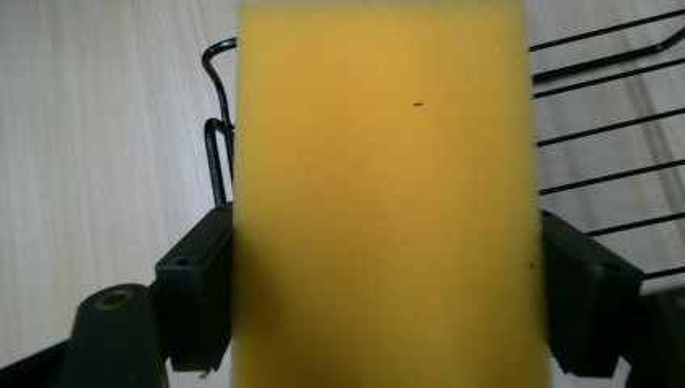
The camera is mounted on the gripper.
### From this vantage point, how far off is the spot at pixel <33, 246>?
17.9 cm.

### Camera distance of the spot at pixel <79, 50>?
19.1 cm.

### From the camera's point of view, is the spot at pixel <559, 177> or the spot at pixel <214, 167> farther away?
The spot at pixel <559, 177>.

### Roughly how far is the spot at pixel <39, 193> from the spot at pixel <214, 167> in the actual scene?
12.3 cm.

